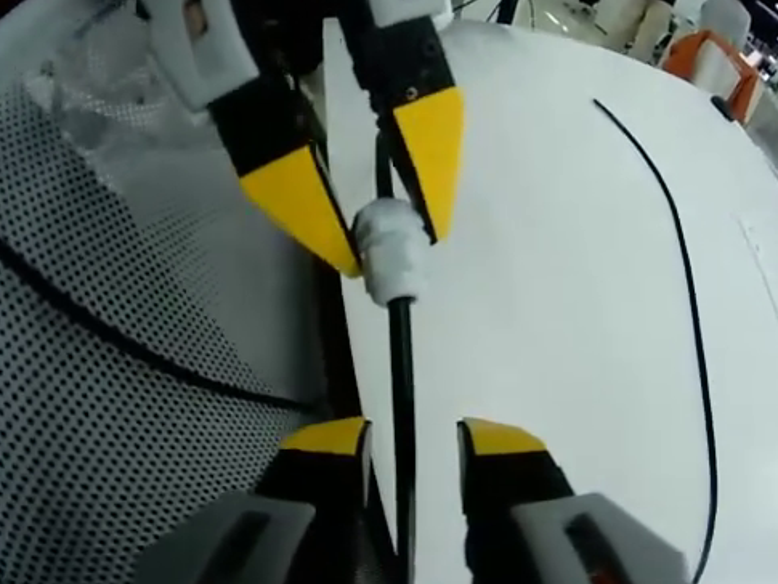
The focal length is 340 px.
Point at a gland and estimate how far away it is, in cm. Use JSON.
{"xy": [384, 247], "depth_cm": 10.0}
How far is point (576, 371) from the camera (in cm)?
21.1
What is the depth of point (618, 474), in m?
0.177
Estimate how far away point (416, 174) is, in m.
0.099
